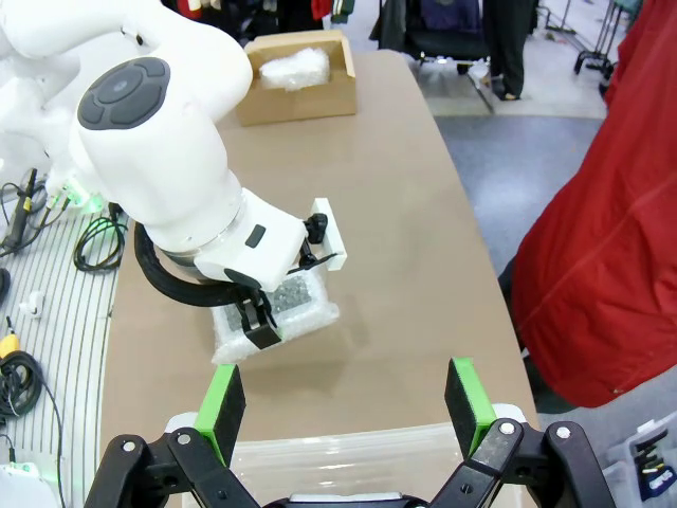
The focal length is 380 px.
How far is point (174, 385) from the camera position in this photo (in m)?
0.476

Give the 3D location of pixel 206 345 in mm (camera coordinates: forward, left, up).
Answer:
(507, 184, -114)

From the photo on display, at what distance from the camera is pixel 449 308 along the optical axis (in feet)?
1.699

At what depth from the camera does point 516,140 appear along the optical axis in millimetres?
2006

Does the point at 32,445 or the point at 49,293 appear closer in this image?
the point at 32,445

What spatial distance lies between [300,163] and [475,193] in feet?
4.417

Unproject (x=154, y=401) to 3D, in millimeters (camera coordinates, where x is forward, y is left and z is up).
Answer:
(464, 253, -189)

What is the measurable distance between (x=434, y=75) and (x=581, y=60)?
4.263ft

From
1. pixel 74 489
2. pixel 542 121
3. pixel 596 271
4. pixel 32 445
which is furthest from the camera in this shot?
pixel 542 121

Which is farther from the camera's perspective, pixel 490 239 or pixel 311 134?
pixel 490 239

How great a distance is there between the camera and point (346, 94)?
0.710 metres

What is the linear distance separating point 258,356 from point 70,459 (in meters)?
0.465

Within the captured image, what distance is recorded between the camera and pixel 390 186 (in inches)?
25.24

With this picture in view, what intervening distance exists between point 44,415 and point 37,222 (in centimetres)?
54.3

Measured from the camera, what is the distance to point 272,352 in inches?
19.58

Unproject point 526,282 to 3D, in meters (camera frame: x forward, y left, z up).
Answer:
(0.648, -0.341, -0.034)

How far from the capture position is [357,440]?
0.425m

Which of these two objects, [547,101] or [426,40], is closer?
[426,40]

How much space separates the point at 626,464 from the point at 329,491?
4.144ft

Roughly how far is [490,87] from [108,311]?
254.0 cm

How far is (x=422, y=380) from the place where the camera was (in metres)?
0.468

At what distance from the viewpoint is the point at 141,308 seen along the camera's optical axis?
1.773 feet

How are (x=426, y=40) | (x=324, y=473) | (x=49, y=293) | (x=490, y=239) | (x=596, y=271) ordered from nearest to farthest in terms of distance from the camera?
(x=324, y=473), (x=596, y=271), (x=49, y=293), (x=490, y=239), (x=426, y=40)
